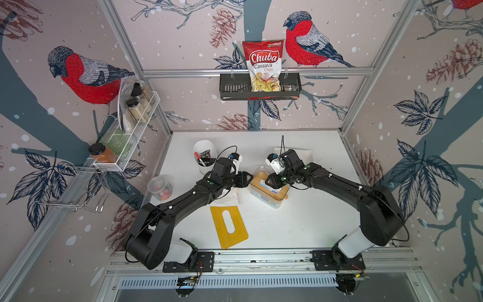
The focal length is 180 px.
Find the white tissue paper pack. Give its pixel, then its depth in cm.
(230, 198), 85.4 cm
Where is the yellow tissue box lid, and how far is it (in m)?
(226, 239), 0.802 m
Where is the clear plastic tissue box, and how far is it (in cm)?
(259, 195), 90.1 cm
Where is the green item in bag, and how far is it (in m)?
(117, 141), 0.708 m
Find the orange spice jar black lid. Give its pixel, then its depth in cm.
(101, 153), 60.5 cm
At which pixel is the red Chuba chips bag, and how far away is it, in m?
(263, 58), 0.813 m
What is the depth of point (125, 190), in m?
0.854
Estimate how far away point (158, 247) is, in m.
0.419
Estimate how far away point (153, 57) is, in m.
0.905
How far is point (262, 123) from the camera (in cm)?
126.0
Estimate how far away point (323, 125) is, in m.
1.258
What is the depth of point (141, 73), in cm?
92.9
